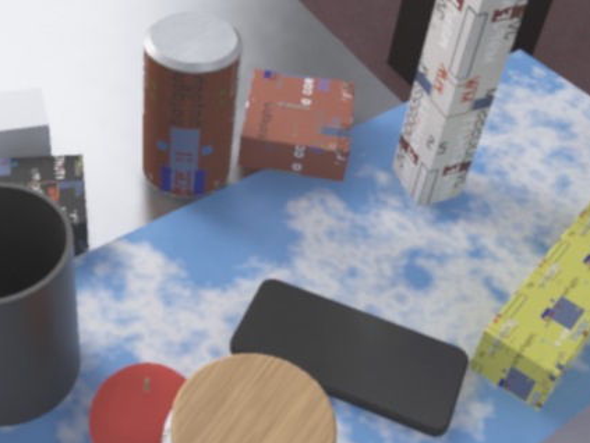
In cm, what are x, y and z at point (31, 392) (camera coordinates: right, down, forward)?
(-14.8, 9.6, 52.4)

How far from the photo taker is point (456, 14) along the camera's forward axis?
60.8 centimetres

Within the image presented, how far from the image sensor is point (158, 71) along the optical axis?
1.995ft

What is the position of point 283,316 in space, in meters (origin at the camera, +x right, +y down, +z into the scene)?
(-0.007, 0.061, 0.611)

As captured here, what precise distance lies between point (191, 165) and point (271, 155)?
0.072 m

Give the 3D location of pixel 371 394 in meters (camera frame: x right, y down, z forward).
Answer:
(0.046, 0.105, 0.578)

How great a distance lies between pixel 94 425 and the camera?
19.74 inches

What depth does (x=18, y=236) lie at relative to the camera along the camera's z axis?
546 millimetres

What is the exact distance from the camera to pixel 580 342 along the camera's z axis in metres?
0.588

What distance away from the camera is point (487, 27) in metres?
0.601

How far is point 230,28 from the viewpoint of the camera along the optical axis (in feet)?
2.069

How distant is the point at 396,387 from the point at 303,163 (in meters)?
0.198

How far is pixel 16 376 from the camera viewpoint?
1.667 feet

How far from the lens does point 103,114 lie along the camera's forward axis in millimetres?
740
